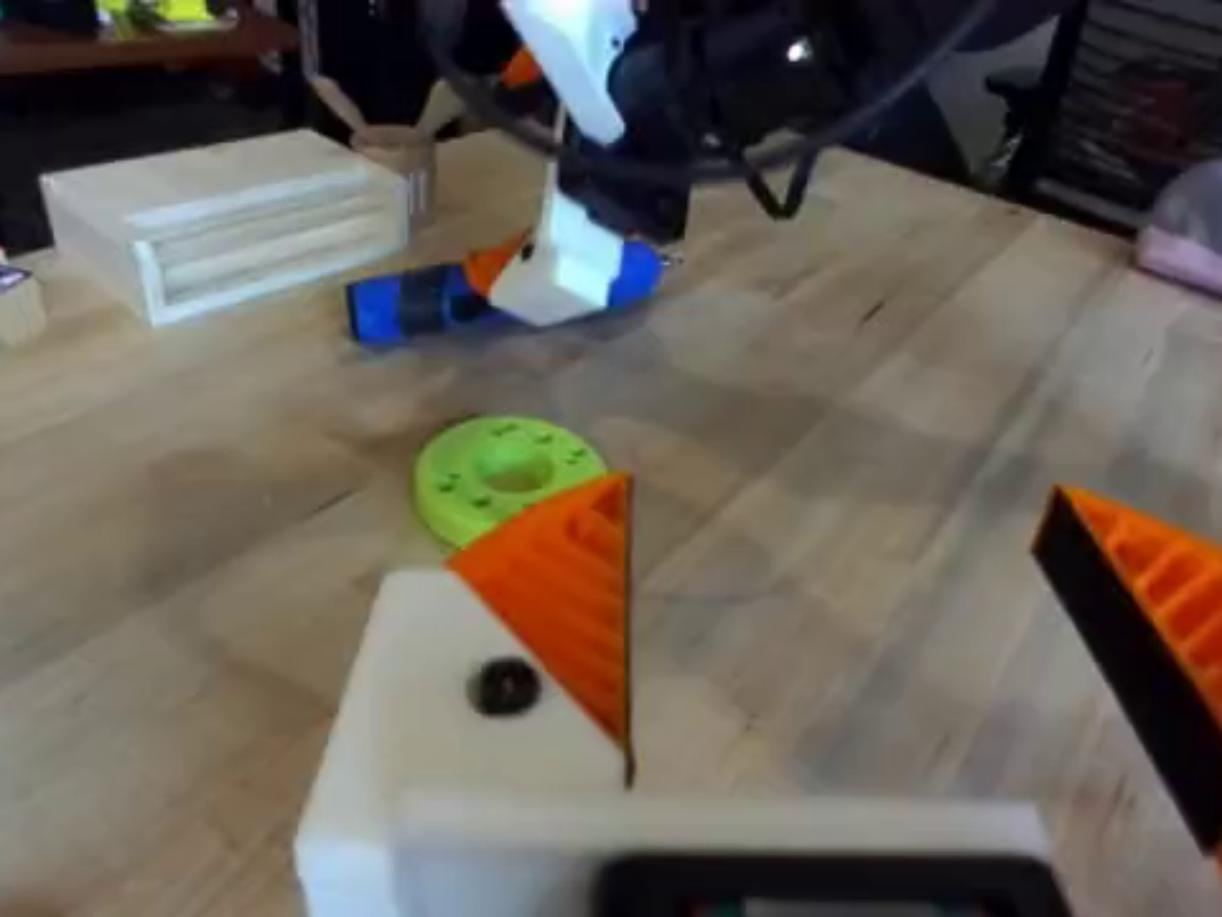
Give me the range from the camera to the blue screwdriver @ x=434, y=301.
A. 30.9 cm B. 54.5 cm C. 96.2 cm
B. 54.5 cm
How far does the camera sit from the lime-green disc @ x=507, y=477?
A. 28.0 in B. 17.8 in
B. 17.8 in
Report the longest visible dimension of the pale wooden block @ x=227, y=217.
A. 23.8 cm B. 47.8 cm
A. 23.8 cm
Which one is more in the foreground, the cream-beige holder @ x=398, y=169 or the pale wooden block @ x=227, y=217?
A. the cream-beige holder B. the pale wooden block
B. the pale wooden block
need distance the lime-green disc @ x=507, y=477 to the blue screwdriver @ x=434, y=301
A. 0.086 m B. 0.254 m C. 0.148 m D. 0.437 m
C. 0.148 m
